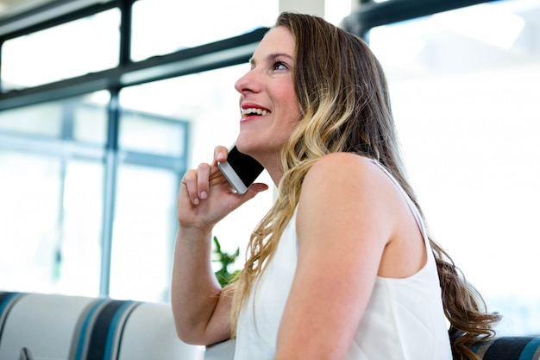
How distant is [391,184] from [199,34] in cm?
274

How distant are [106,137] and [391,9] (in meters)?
2.24

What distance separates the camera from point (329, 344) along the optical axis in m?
0.86

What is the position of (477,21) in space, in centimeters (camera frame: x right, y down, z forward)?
(80, -61, 258)

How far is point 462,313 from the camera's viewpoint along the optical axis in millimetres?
1211

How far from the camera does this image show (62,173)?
4.59m

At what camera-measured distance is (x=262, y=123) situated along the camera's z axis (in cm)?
133

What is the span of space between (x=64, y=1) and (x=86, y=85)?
551mm

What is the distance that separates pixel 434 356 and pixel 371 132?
42cm

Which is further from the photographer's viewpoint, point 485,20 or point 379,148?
point 485,20

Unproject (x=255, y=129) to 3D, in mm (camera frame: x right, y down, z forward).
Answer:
(-28, -100, 1333)

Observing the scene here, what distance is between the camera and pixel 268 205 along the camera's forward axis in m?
3.26

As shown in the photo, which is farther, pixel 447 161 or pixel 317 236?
pixel 447 161

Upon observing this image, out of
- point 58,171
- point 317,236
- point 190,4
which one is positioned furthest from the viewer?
point 58,171

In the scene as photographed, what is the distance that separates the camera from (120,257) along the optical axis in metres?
4.22

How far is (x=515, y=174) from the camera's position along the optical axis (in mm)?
2477

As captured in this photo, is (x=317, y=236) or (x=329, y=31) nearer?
(x=317, y=236)

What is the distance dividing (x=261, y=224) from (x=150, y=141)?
3.27 meters

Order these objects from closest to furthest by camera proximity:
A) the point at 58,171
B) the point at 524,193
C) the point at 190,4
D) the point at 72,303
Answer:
the point at 72,303 < the point at 524,193 < the point at 190,4 < the point at 58,171

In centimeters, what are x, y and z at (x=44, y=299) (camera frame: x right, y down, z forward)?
(-62, 33, 184)

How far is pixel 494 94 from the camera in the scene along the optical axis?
101 inches

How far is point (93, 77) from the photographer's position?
3967mm

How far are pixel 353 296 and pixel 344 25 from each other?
2071mm
